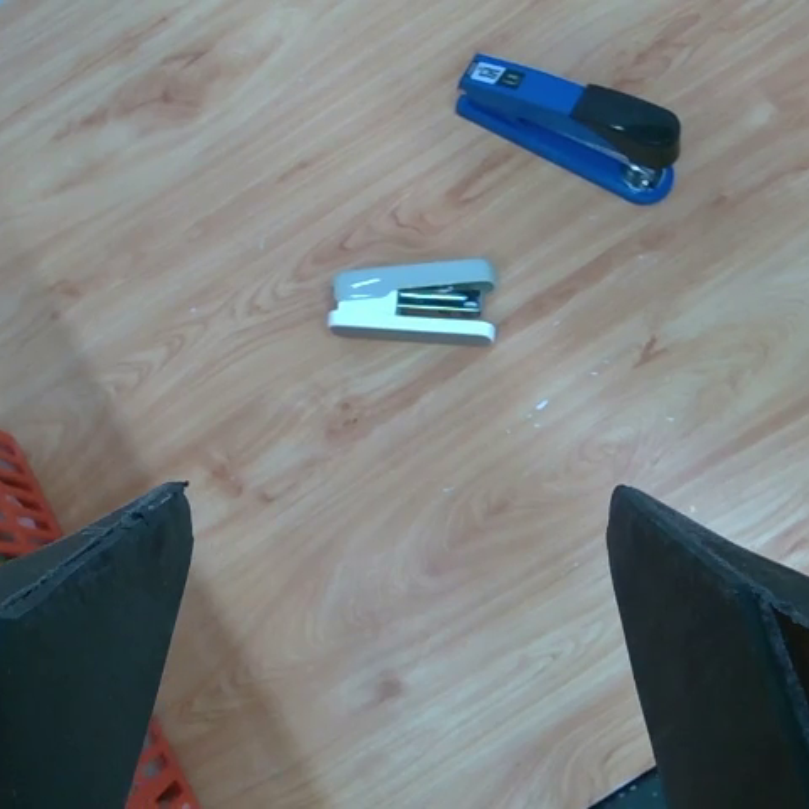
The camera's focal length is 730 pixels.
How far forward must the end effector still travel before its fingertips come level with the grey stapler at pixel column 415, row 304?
26.0 centimetres.
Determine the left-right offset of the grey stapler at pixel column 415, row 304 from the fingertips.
Right: 0.8 centimetres.
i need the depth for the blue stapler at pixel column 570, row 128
45.1 centimetres.
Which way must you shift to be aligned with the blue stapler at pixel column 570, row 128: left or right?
Right.
